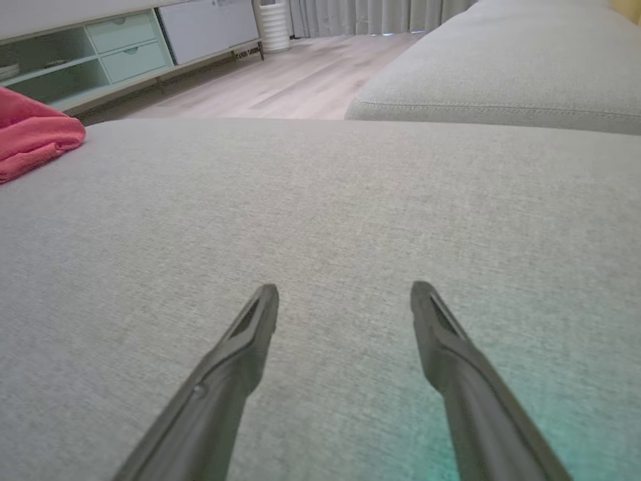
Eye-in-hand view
the spot at (334, 445) vs the spot at (504, 111), which is further away
=> The spot at (504, 111) is further.
the spot at (153, 157) vs the spot at (605, 129), which is further away
=> The spot at (605, 129) is further.
the spot at (61, 437) vs the spot at (475, 18), which is further away
=> The spot at (475, 18) is further.
Looking at this photo, what's the depth of the spot at (400, 84)? Round it.
=> It's roughly 54 centimeters from the lens.
Q: distance between the spot at (605, 129) and the spot at (61, 437)? Round it.
=> 58 centimeters
How far apart are the spot at (400, 84) and the spot at (334, 445) in real space, point to point? Round it.
=> That's roughly 56 centimeters.
How far would I have to move to get from the spot at (504, 111) to the spot at (153, 157) in a straight line? Round it.
=> It comes to 44 centimeters.
